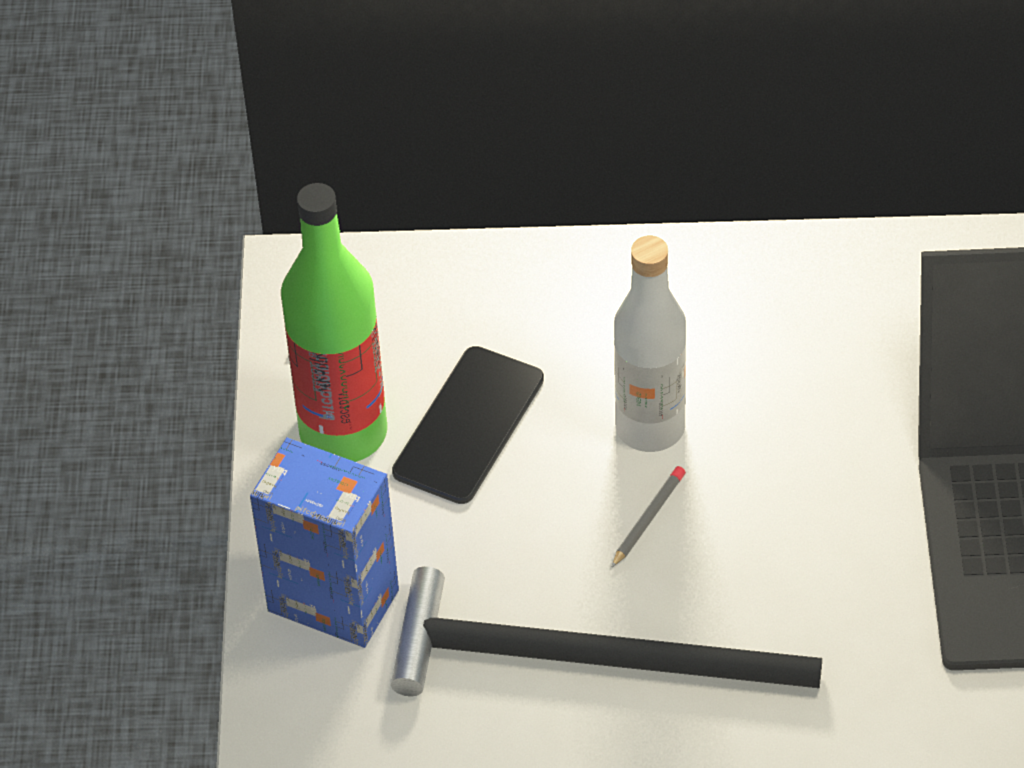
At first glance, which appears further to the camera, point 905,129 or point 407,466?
point 905,129

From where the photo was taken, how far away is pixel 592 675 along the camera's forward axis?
9.429 feet

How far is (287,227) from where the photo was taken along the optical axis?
11.416 feet

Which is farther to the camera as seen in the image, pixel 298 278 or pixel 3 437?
pixel 3 437

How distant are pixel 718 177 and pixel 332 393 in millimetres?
635

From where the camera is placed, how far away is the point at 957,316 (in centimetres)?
291.7

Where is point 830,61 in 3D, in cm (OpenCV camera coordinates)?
(29.6, -30.0, 330.0)

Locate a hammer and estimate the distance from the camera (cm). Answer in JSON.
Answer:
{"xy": [573, 647], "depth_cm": 286.3}

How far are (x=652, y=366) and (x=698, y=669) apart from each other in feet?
0.836

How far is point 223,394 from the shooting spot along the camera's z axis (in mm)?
4039

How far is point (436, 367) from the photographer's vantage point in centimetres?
307.5

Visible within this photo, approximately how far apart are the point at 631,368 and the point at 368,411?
0.742ft

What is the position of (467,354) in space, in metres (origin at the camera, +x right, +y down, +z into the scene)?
(-0.038, -0.026, 3.072)

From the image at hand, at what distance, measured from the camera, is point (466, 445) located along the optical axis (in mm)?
3011

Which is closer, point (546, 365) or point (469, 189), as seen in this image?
point (546, 365)

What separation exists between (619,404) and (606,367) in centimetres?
9.1

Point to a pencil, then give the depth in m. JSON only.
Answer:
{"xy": [649, 514], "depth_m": 2.959}

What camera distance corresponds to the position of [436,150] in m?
3.392

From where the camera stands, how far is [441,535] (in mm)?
2965
